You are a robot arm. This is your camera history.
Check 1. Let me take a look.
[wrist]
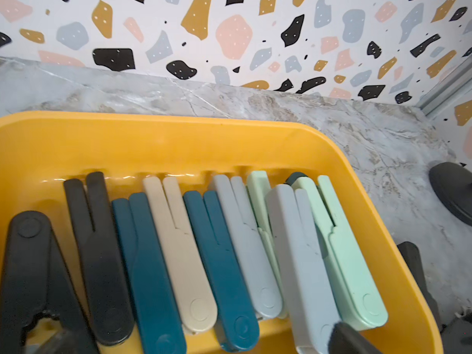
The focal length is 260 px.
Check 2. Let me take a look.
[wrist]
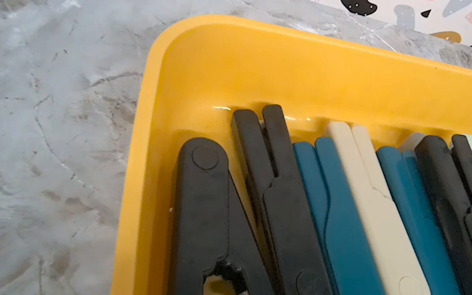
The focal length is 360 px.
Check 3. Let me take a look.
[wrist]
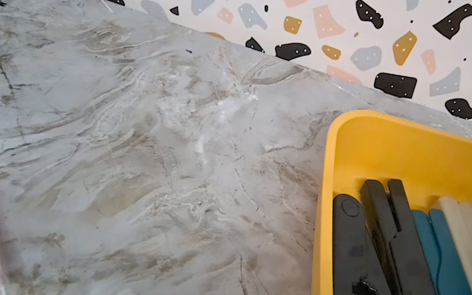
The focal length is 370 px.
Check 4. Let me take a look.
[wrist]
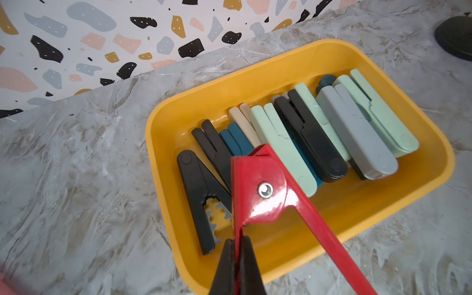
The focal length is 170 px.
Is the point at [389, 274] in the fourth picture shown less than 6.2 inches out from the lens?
Nope

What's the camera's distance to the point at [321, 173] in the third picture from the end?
9.5 inches

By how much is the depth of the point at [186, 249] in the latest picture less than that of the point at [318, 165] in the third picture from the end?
2.4 inches

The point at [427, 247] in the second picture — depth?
8.6 inches

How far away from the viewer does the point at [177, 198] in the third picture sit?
12.5 inches

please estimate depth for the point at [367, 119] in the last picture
9.7 inches

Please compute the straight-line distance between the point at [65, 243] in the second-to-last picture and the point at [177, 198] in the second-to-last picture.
3.5 inches

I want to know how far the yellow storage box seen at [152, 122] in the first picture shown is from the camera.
8.9 inches

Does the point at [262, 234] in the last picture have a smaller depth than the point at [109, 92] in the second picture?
Yep

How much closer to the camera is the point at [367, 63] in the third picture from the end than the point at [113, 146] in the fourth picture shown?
1.7 inches

